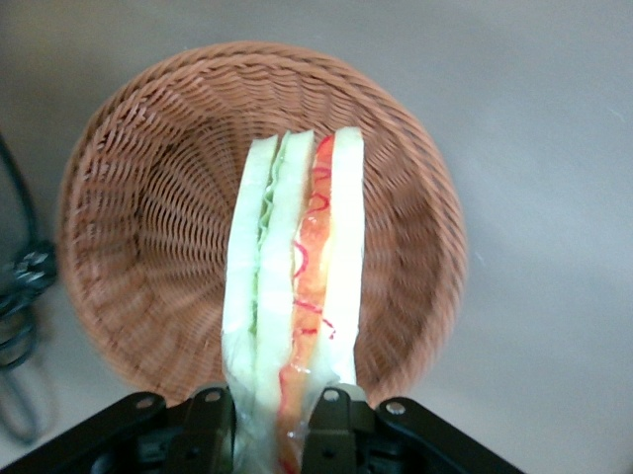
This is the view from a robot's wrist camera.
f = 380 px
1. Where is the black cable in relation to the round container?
To its left
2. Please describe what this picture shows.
A black gripper holds a wrapped sandwich, with white, green and orange-red layers, over a round brown wicker basket on a plain grey surface, with a black cable at the left.
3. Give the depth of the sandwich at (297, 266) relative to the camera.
5.5 inches
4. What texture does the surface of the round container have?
It has a woven wicker texture.
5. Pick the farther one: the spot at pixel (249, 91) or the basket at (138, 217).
The basket at (138, 217)
